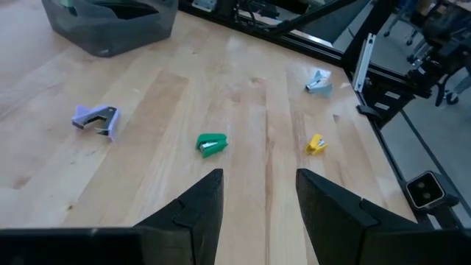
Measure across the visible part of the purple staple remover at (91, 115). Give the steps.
True span ≈ 4.3 cm
Edges: (76, 110), (115, 124)
Span in the image = √((115 - 76)² + (124 - 110)²) = 41 px
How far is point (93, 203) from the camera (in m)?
0.22
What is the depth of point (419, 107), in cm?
284.9
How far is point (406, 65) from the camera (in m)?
3.54
